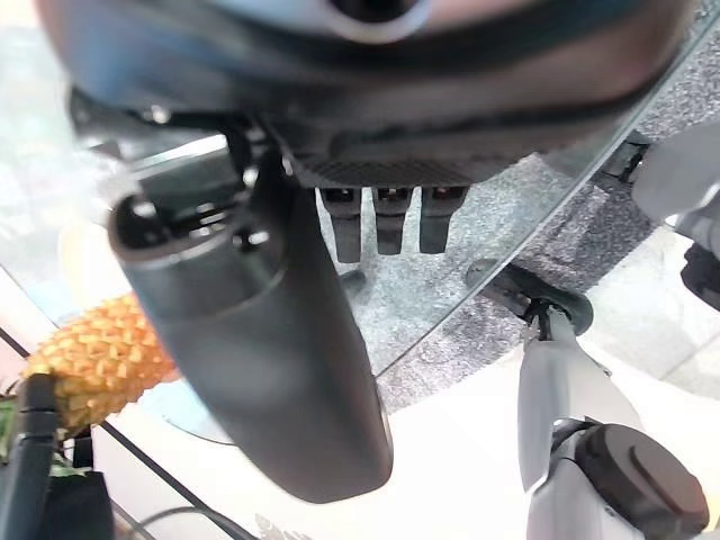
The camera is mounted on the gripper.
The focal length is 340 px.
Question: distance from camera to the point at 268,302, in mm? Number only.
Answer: 56

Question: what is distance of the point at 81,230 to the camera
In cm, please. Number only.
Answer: 33.2

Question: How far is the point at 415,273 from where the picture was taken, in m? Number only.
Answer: 0.265

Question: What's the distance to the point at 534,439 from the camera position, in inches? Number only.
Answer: 11.1

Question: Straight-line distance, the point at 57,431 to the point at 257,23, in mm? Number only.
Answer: 306

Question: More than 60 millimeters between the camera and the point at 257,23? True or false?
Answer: false

